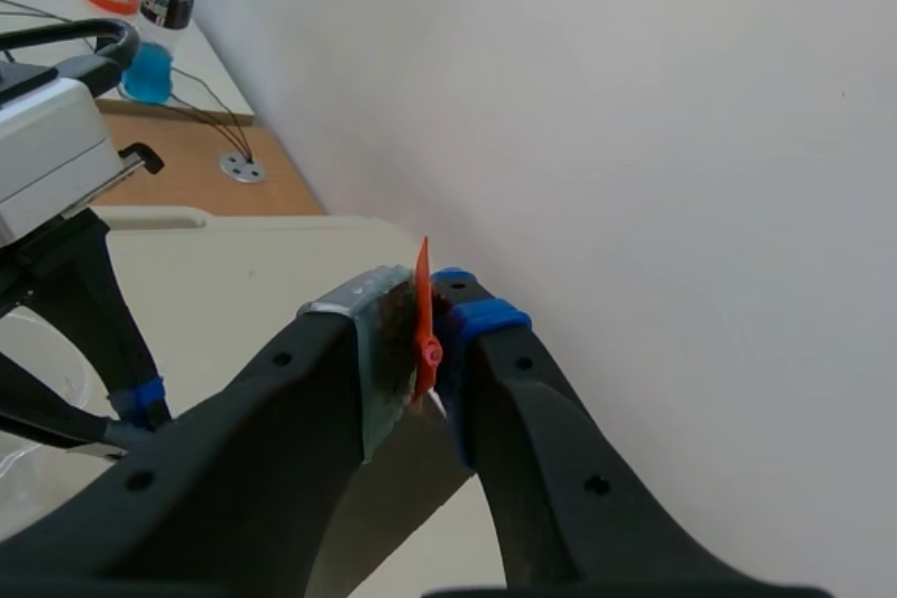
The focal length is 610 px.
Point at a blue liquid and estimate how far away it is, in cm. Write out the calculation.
Location: (147, 78)
Endpoints: (147, 42), (147, 102)
Size in the image = 102 - 42 = 60 px
Physical size ≈ 9.0 cm
Depth = focal length * physical size / size in the image = 610 * 9.0 / 60 = 91.5 cm
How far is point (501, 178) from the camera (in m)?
0.76
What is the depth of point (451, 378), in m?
0.11
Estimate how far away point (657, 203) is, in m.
0.63
